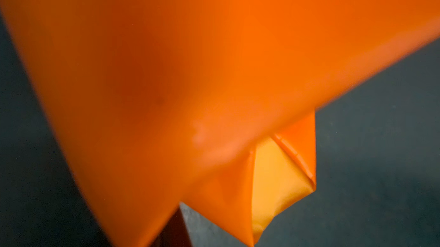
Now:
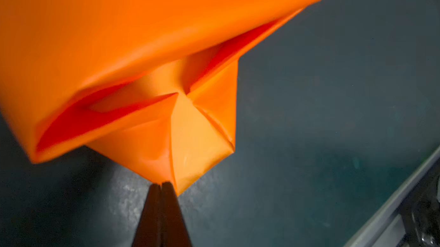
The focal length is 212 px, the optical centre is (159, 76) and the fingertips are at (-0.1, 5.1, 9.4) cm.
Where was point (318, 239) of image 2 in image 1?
out of view
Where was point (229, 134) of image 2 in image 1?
[309, 169]
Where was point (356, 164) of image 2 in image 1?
out of view
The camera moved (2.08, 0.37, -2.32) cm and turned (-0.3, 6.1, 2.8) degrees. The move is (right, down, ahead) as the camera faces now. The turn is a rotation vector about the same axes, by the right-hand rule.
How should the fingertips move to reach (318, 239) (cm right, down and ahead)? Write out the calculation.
Same point in image 1: out of view, so can't triangulate
Depth ≈ 17.7 cm
Right of the camera ≈ 13.3 cm
Down from the camera ≈ 12.8 cm
From the fingertips = (right, down, depth) - fingertips = (13.3, 12.8, 17.7) - (-0.1, 5.1, 9.4) = (13.4, 7.7, 8.3) cm
Between the fingers? no
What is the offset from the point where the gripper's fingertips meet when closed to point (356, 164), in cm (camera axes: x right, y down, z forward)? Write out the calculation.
Same point in image 1: out of view, so can't triangulate
Depth ≈ 21.2 cm
Right of the camera ≈ 19.8 cm
Down from the camera ≈ 8.2 cm
From the fingertips = (right, down, depth) - fingertips = (19.8, 8.2, 21.2) - (-0.1, 5.1, 9.4) = (19.9, 3.1, 11.8) cm
Between the fingers? no
